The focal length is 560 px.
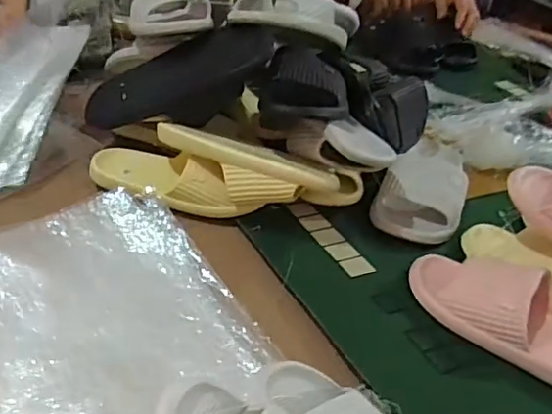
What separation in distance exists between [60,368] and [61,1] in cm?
78.0

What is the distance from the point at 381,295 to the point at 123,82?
44.9cm

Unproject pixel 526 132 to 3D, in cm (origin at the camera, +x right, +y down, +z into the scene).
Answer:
(37.0, -10.9, 98.6)

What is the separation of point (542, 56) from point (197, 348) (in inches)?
50.21

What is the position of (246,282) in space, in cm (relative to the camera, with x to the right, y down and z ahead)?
(-3.8, 9.0, 67.5)

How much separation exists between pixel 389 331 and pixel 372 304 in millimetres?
39

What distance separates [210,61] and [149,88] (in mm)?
93

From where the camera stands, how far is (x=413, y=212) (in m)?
0.83

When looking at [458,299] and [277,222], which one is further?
[277,222]

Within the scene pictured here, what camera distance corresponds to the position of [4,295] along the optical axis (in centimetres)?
53.3

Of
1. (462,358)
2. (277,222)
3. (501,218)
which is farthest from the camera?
(501,218)

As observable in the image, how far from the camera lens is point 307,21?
31.88 inches

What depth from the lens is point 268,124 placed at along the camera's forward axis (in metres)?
0.89

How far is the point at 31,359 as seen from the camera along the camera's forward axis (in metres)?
0.49

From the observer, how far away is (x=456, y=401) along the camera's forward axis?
1.936ft

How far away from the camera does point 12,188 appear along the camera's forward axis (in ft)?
2.36

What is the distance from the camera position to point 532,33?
153.1cm

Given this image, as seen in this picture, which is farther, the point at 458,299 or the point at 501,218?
the point at 501,218

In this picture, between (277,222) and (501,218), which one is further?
(501,218)

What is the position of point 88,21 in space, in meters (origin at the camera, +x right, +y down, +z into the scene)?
(-0.349, -0.345, 1.030)

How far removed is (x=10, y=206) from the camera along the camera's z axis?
0.70 m

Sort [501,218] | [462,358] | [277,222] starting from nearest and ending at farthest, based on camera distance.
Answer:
1. [462,358]
2. [277,222]
3. [501,218]

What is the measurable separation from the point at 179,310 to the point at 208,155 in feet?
0.81
